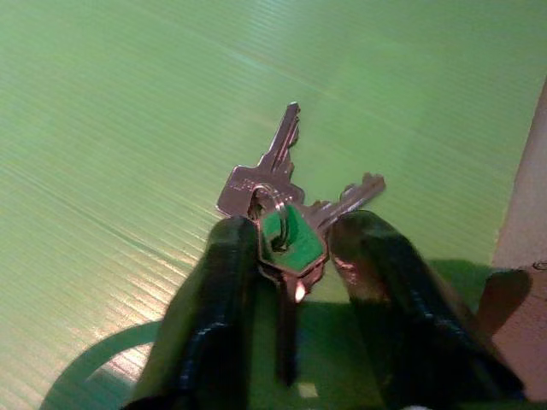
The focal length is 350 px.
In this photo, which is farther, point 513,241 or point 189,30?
point 189,30

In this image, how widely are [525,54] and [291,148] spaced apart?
10.5 centimetres

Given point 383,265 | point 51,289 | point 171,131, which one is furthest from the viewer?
point 171,131

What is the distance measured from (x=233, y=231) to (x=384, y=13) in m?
0.118

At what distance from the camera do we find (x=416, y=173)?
119mm

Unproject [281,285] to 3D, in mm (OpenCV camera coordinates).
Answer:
(2, 25, 106)

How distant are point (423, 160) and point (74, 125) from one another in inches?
5.09

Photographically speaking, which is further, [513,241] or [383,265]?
[513,241]

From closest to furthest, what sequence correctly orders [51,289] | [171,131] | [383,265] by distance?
[383,265]
[51,289]
[171,131]

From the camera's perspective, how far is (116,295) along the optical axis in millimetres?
106

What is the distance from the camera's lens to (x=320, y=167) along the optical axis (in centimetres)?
11.9

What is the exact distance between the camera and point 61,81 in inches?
5.47

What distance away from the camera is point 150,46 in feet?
0.479

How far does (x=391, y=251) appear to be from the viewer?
2.98 inches

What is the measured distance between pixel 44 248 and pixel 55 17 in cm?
10.8

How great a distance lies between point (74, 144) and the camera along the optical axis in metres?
0.127

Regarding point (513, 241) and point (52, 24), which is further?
point (52, 24)

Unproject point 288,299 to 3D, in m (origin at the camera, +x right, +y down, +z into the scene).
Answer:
(0.004, 0.029, 0.103)

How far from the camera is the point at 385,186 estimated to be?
0.382 feet

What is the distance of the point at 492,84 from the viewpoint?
0.134 metres

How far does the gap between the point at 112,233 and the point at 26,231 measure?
0.094ft

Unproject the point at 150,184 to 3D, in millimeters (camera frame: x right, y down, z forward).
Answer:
(-43, -6, 121)

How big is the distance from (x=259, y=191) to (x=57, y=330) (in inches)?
2.91
